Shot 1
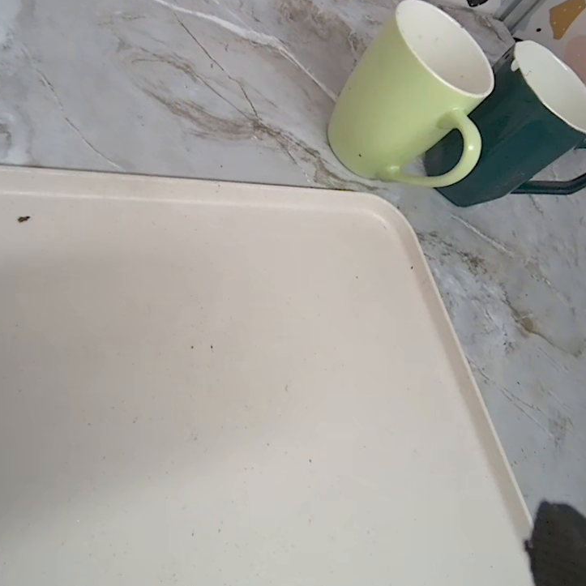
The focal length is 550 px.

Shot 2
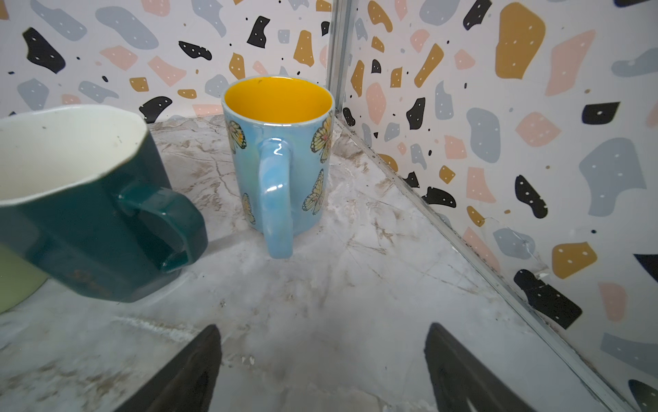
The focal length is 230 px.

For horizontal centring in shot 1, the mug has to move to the left.
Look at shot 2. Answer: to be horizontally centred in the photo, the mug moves right.
